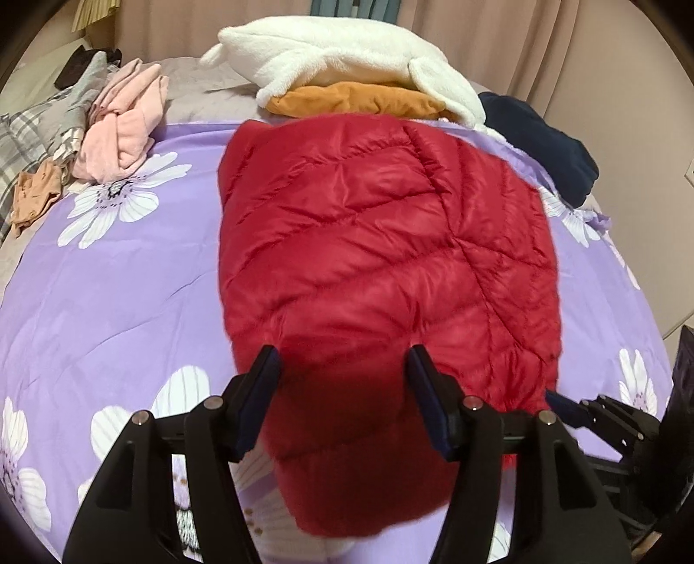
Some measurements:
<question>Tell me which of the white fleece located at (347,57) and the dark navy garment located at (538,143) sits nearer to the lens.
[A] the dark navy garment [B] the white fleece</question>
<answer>[B] the white fleece</answer>
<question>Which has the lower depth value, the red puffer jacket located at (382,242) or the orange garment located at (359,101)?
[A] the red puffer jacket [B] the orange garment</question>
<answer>[A] the red puffer jacket</answer>
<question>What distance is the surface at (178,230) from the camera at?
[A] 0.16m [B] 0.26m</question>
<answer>[B] 0.26m</answer>
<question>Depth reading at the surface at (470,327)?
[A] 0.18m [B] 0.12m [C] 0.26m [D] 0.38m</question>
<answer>[B] 0.12m</answer>
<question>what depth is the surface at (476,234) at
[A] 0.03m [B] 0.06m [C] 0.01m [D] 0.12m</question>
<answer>[D] 0.12m</answer>
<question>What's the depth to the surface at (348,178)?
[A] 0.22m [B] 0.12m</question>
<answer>[B] 0.12m</answer>
